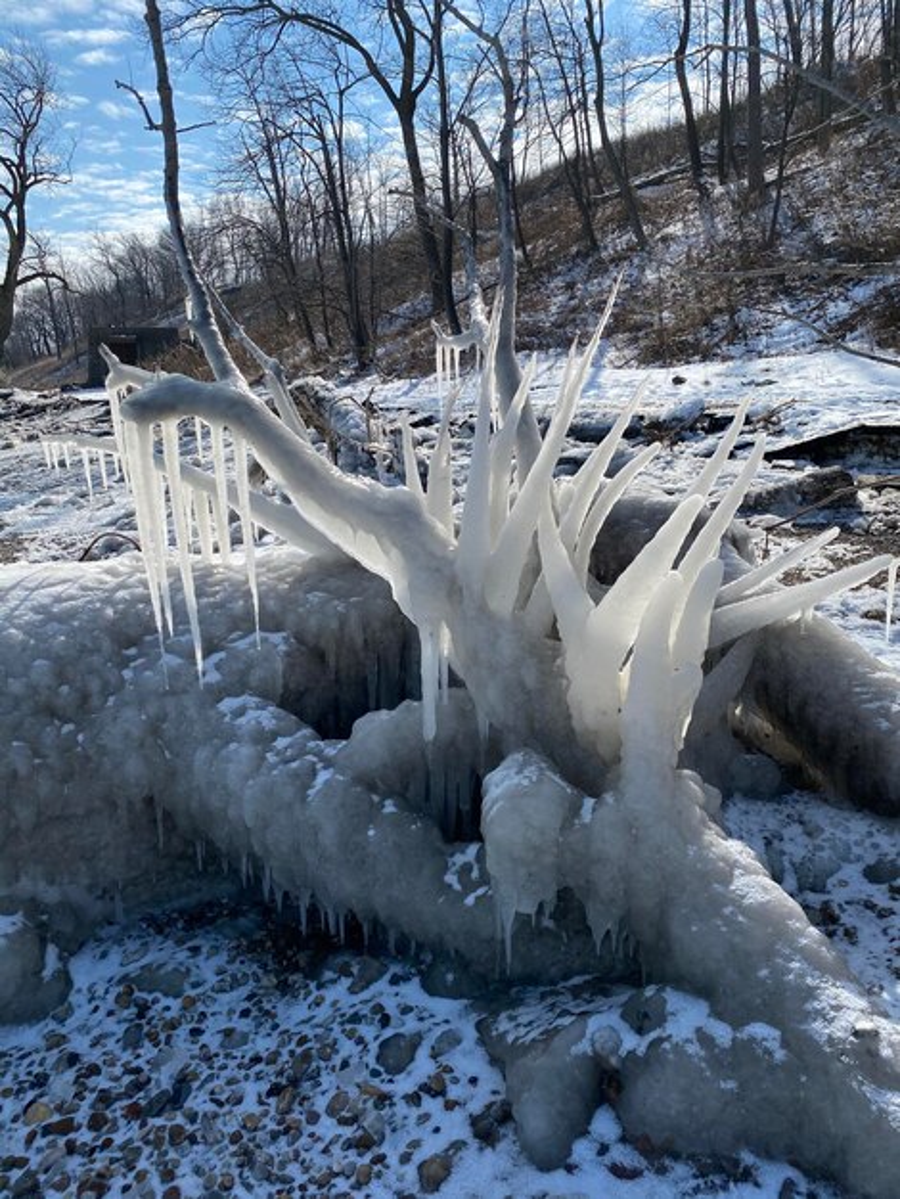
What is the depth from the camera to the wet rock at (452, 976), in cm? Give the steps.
Opposite edges: (419, 974), (485, 985)
Actual size across the line of sight ≈ 23.5 cm
Apparent size = √((485 − 419)² + (985 − 974)²) = 67 px
Focal length ≈ 840 px
Depth = focal length × actual size ÷ apparent size = 840 × 23.5 ÷ 67 = 294.6 cm
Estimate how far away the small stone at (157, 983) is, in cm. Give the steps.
Opposite edges: (128, 976), (186, 983)
Actual size across the line of sight ≈ 21.4 cm
Apparent size = √((186 − 128)² + (983 − 976)²) = 58 px
Depth = focal length × actual size ÷ apparent size = 840 × 21.4 ÷ 58 = 309.9 cm
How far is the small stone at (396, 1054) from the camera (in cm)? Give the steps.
Opposite edges: (377, 1054), (416, 1054)
Actual size across the line of sight ≈ 12.9 cm
Apparent size = 416 − 377 = 39 px
Depth = focal length × actual size ÷ apparent size = 840 × 12.9 ÷ 39 = 277.8 cm
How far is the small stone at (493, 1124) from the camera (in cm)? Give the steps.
Opposite edges: (473, 1137), (510, 1106)
Actual size across the line of sight ≈ 14.1 cm
Apparent size = √((510 − 473)² + (1137 − 1106)²) = 48 px
Depth = focal length × actual size ÷ apparent size = 840 × 14.1 ÷ 48 = 246.8 cm
